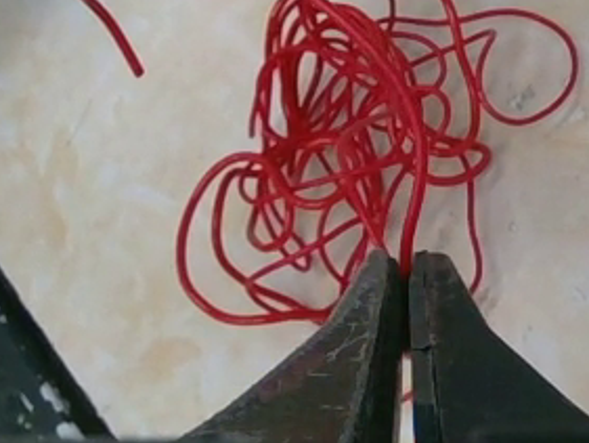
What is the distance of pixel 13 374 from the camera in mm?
341

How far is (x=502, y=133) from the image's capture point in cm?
26.3

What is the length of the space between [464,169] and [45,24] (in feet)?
0.69

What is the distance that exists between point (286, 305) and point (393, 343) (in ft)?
0.60

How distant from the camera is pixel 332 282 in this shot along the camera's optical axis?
282 millimetres

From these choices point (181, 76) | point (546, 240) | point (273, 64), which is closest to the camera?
point (546, 240)

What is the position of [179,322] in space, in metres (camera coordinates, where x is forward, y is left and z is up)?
(0.309, 0.036, -0.032)

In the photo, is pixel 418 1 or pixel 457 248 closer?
pixel 457 248

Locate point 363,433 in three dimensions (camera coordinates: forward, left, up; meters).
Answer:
(0.077, -0.006, -0.018)

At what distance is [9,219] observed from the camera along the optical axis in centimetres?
36.9

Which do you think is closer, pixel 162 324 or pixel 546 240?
pixel 546 240

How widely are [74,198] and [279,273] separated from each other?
100 mm

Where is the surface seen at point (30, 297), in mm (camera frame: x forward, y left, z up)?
(350, 93, -26)

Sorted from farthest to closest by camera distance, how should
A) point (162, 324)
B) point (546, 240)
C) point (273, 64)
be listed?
1. point (162, 324)
2. point (273, 64)
3. point (546, 240)

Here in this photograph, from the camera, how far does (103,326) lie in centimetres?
32.7

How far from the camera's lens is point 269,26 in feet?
1.00

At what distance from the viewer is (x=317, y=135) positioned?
286mm

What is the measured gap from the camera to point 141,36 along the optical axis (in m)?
0.36

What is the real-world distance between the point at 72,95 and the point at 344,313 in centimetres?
27.9

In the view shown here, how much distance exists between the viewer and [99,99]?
14.23 inches

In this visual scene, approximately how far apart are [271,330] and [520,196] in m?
0.09

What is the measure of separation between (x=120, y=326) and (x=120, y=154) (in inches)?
2.56
